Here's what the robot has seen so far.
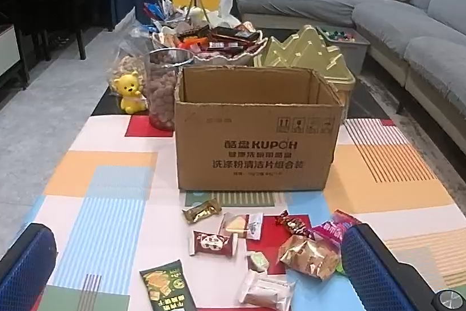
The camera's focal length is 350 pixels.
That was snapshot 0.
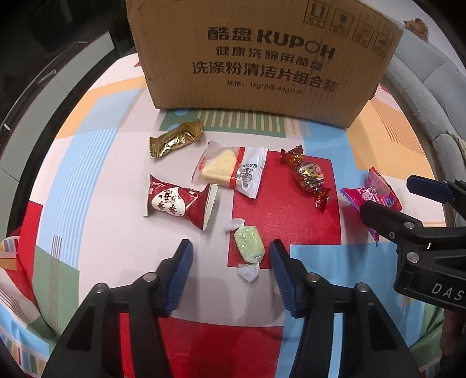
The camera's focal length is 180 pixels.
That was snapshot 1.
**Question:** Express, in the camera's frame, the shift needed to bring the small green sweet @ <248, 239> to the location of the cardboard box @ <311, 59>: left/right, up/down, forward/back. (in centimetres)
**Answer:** right 5.5, up 14.4 and back 1.7

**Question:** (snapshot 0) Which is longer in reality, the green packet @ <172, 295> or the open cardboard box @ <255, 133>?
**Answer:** open cardboard box

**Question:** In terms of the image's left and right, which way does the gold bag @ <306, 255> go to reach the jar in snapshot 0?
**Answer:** left

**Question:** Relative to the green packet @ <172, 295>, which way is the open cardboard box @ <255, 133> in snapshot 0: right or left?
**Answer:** right

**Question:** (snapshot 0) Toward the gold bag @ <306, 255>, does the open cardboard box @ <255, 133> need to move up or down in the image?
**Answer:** down

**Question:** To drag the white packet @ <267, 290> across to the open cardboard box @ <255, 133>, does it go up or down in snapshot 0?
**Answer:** up

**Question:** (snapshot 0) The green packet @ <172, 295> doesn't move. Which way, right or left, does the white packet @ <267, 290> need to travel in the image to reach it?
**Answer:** left

